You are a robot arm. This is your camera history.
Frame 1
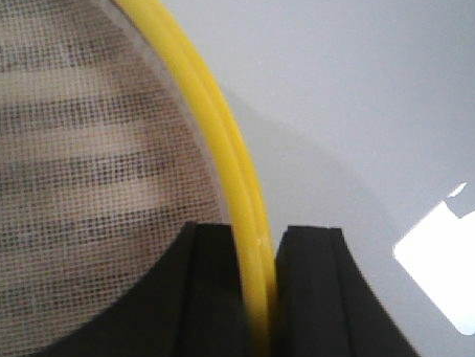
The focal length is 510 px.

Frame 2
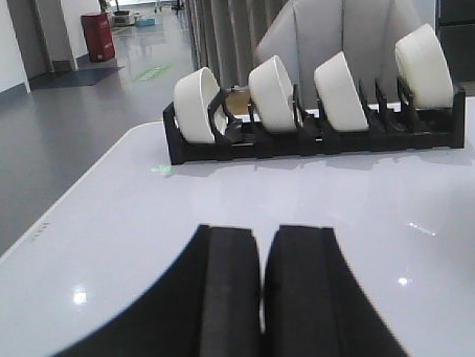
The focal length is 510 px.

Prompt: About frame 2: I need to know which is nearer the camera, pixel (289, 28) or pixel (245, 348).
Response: pixel (245, 348)

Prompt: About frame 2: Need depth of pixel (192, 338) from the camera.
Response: 7.8 cm

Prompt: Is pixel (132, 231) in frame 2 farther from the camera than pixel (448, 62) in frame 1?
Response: yes

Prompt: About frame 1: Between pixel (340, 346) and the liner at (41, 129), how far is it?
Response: 10.4 cm

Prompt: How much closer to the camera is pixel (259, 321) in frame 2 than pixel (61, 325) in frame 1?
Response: 5.4 cm

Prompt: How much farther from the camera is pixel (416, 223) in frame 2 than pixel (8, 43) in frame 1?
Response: 36.5 cm

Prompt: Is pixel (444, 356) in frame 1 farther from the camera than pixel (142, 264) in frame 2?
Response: no

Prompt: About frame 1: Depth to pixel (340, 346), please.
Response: 7.8 cm

